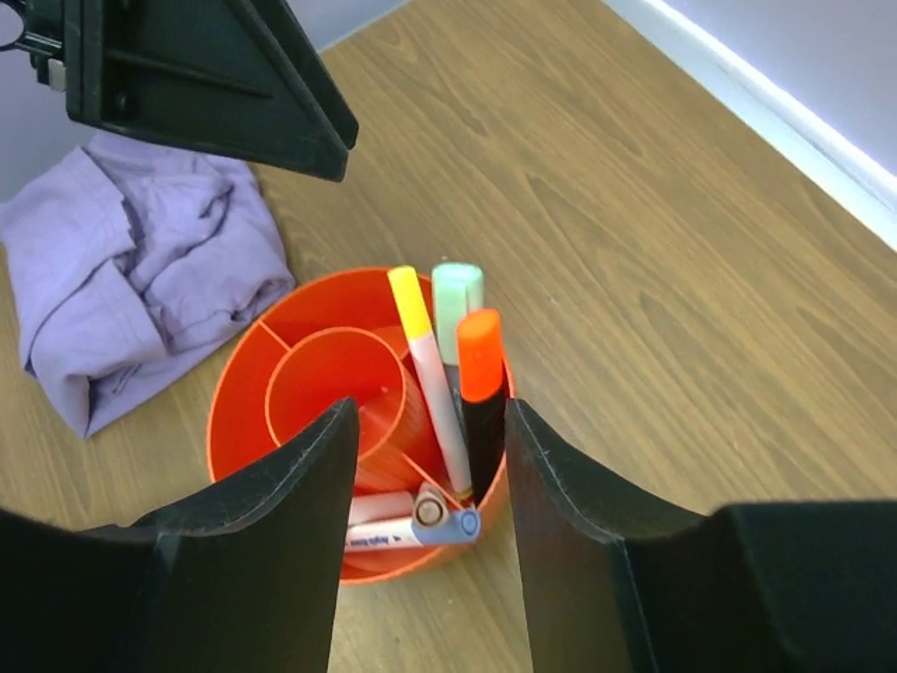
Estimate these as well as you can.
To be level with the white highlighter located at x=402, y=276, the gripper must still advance 9.2 centimetres.
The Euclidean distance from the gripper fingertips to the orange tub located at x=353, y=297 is 16.2 centimetres.
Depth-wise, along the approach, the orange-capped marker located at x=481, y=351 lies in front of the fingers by 6.4 centimetres.
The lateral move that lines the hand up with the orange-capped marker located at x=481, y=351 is 1.9 centimetres right.
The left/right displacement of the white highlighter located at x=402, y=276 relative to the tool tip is 1.4 centimetres left.
